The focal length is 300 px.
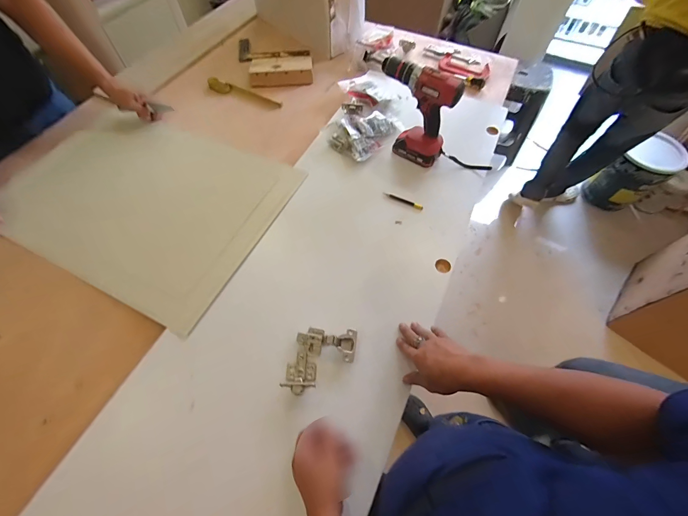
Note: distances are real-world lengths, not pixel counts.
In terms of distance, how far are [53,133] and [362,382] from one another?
116.6 centimetres

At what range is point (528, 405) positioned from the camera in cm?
38.4

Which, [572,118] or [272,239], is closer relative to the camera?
[272,239]

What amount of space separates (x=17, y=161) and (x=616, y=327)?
233.8 cm

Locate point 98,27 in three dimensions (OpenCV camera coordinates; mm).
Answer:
(-1065, -1000, 1319)

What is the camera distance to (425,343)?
1.707 feet

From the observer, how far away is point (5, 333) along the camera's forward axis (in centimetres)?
61.0

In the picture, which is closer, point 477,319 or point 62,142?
point 62,142

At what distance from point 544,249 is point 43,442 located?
1.955 metres

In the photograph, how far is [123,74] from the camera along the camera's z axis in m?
1.105

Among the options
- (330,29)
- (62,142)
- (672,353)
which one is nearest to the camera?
(62,142)

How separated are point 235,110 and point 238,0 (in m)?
0.919

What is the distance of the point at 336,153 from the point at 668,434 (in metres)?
0.773

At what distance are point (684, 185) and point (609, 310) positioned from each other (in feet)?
2.757

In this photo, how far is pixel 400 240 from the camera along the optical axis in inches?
27.64

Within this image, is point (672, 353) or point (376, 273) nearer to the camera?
point (376, 273)

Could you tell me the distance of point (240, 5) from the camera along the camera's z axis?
54.09 inches

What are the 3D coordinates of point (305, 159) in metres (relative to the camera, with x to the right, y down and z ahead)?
(-0.104, -0.265, 0.818)

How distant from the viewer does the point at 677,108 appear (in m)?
1.081

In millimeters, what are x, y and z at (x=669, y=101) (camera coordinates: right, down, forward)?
(1141, -548, 1067)

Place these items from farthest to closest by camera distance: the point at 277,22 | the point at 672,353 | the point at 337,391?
the point at 672,353, the point at 277,22, the point at 337,391

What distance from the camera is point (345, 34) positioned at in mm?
1067

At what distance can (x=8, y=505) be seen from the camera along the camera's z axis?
0.495 meters
